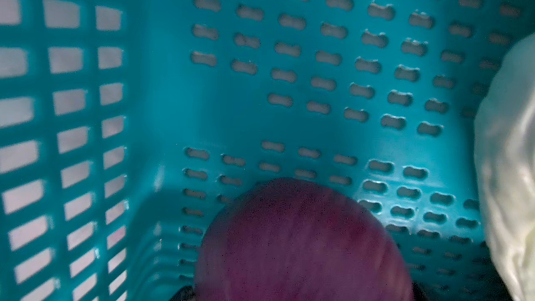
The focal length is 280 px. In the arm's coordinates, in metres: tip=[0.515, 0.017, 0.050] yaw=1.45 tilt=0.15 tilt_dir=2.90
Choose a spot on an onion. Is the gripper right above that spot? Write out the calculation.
Onion: pixel (303, 282)
Where the gripper would land: (298, 228)
Offset right in the picture ≈ 0.001 m
Offset up in the picture ≈ 0.017 m (measured in the arm's xy plane; from this camera angle, the point appears below the landing spot)
Picture right, in the arm's axes = (cos(yaw), sin(yaw)) = (cos(1.45), sin(1.45)) = (0.121, 0.993)
Picture up, in the arm's axes = (-sin(yaw), cos(yaw)) = (-0.993, 0.121)
Move = offset right · picture right + offset up · picture up = 0.001 · (0.121, 0.993) + 0.017 · (-0.993, 0.121) = (-0.017, 0.003) m
Target = tip + move = (0.515, 0.017) + (-0.017, 0.003) = (0.498, 0.020) m
Distance to move = √((-0.017)² + 0.003²) = 0.017 m
Lined up (within 0.02 m)? 0.017 < 0.02, so yes
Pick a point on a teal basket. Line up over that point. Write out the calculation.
Teal basket: pixel (184, 31)
Where the gripper would land: (298, 228)
Offset right in the picture ≈ -0.041 m
Offset up in the picture ≈ 0.079 m
Picture right, in the arm's axes = (cos(yaw), sin(yaw)) = (cos(1.45), sin(1.45)) = (0.121, 0.993)
Picture up, in the arm's axes = (-sin(yaw), cos(yaw)) = (-0.993, 0.121)
Move = offset right · picture right + offset up · picture up = -0.041 · (0.121, 0.993) + 0.079 · (-0.993, 0.121) = (-0.083, -0.031) m
Target = tip + move = (0.515, 0.017) + (-0.083, -0.031) = (0.432, -0.014) m
Distance to move = √((-0.083)² + (-0.031)²) = 0.089 m
Lined up already (within 0.02 m)? 0.089 ≥ 0.02, so no
